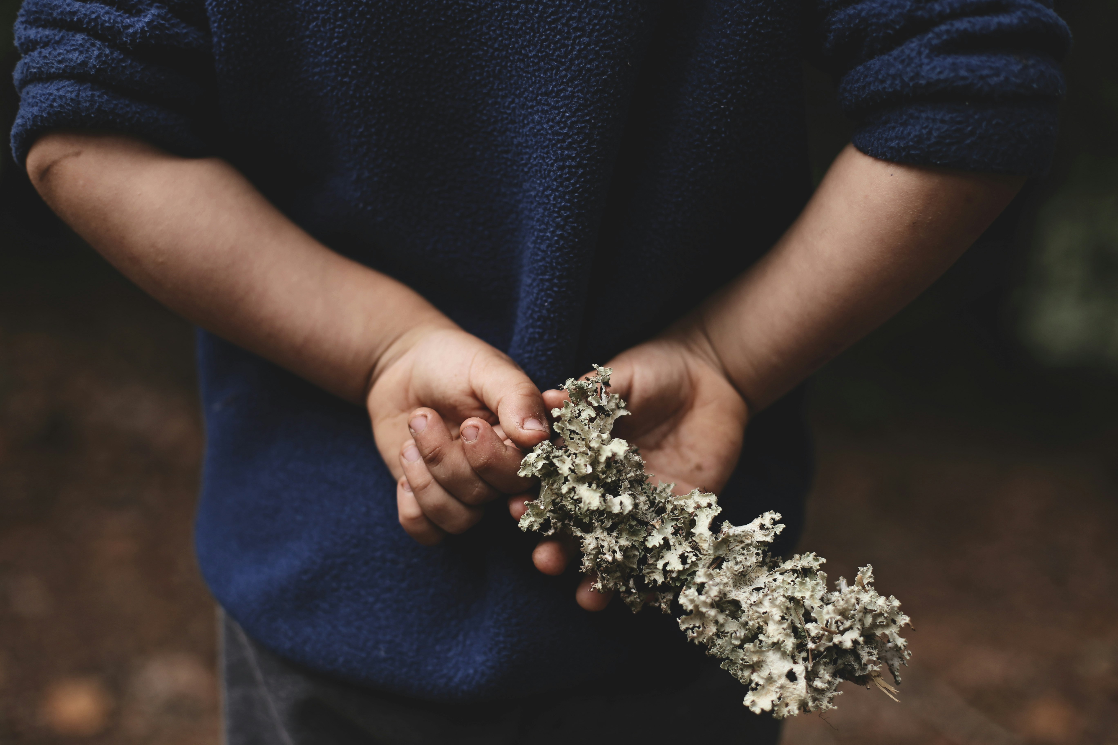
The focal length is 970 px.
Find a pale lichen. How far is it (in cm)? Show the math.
Pixel: (708, 566)
Endpoints: (537, 446), (889, 694)
Span in pixels = sqrt((889 - 537)^2 + (694 - 446)^2) = 431 px
True span: about 18.0 cm
Distance from the camera = focal length * true span / span in pixels = 970 * 18.0 / 431 = 40.5 cm
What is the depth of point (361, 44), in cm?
42.5
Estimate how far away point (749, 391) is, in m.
0.477
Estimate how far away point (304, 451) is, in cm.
49.7
